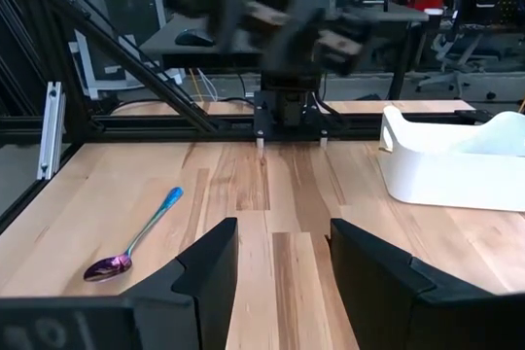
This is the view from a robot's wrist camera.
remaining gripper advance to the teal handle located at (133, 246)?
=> 8 inches
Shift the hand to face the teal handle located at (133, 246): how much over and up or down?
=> left 6 inches, down 5 inches
